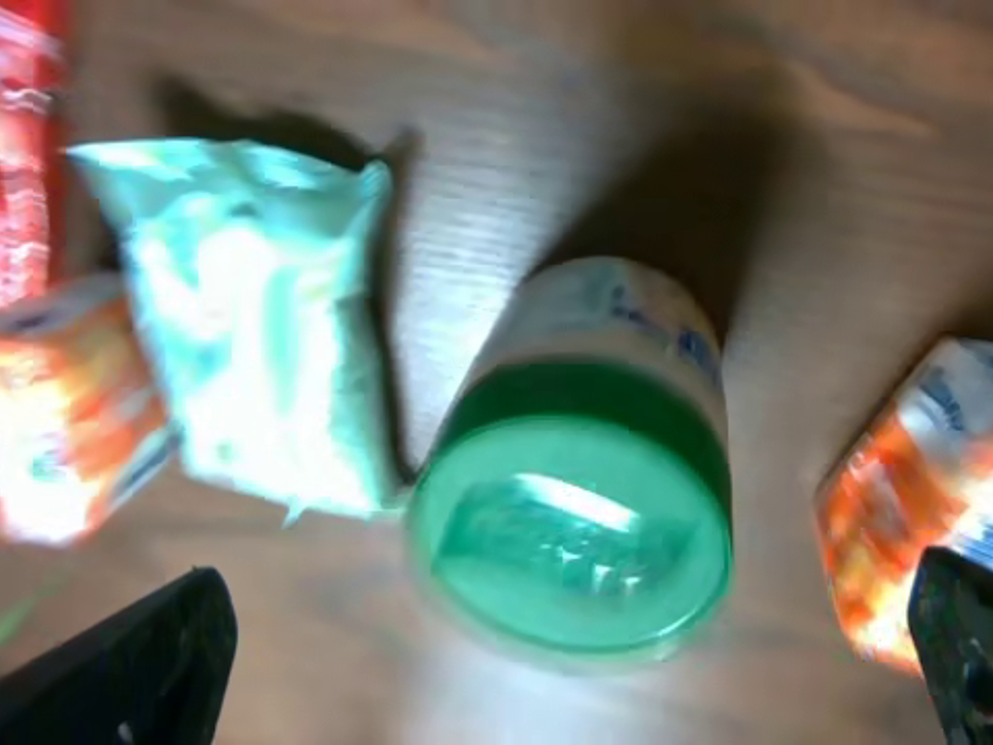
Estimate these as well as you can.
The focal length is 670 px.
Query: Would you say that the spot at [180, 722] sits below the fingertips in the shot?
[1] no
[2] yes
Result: [2]
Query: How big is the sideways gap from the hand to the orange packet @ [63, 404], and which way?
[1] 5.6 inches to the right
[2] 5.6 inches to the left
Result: [2]
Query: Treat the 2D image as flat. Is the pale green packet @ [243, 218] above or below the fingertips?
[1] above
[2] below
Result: [1]
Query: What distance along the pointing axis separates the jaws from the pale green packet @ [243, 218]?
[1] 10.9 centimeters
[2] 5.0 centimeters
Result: [1]
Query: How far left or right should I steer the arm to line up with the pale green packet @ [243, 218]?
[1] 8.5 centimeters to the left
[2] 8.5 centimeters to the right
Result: [1]
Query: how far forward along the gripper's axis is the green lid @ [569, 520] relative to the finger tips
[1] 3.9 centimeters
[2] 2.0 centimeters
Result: [1]
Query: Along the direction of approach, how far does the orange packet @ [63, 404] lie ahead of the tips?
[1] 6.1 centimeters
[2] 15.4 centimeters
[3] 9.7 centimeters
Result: [3]
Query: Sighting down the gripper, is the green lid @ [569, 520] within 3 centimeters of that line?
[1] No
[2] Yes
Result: [2]
